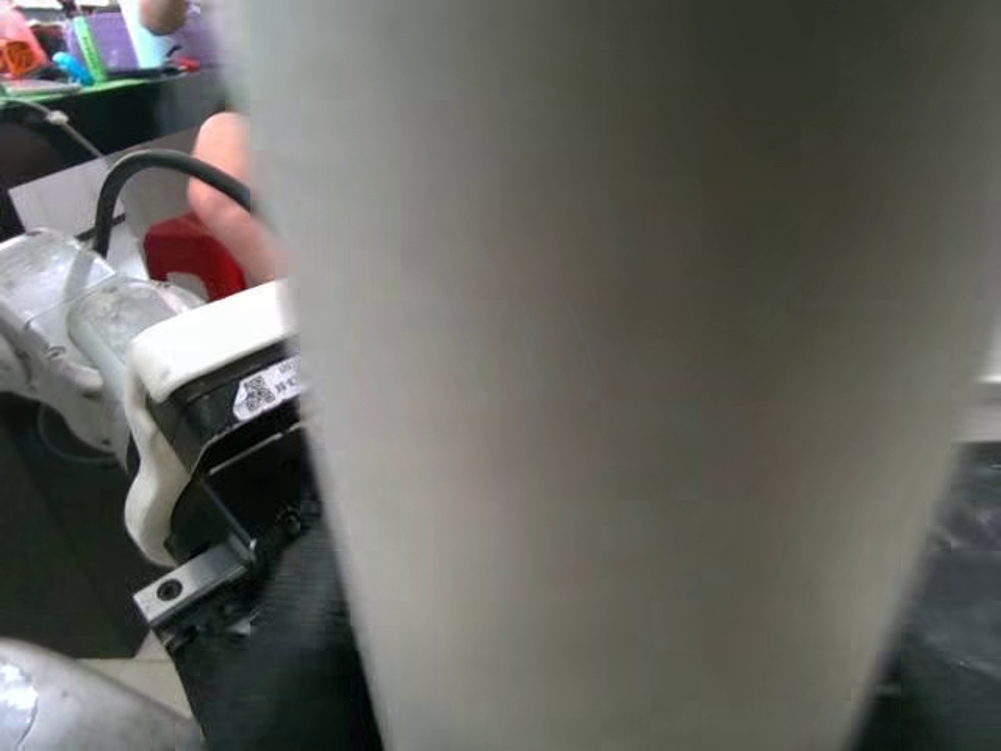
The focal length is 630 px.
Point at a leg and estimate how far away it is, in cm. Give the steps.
Location: (609, 376)
Endpoints: (304, 375), (976, 375)
Span in pixels = 976 - 304 = 672 px
True span: about 5.4 cm
Distance = focal length * true span / span in pixels = 630 * 5.4 / 672 = 5.1 cm
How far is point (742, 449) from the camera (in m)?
0.049
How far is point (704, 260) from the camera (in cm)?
4.3
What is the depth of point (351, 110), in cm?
4.3
